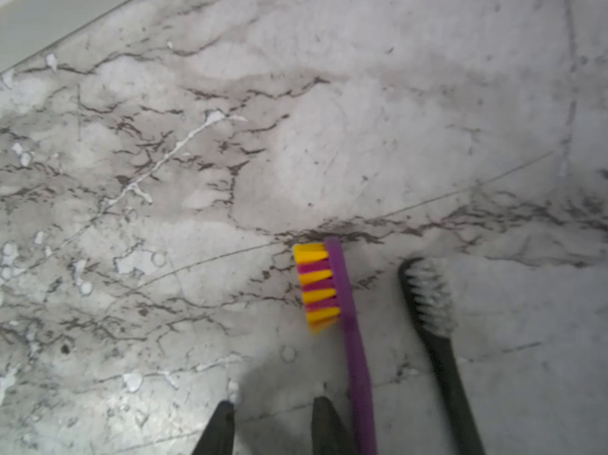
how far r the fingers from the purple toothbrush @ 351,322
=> Around 3.8 centimetres to the purple toothbrush @ 351,322.
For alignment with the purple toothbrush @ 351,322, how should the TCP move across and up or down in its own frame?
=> Move the gripper 2.3 centimetres right and 2.8 centimetres up.
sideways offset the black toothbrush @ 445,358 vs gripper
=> It's 5.1 centimetres right.
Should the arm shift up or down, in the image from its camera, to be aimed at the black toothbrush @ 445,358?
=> Up, toward the black toothbrush @ 445,358.
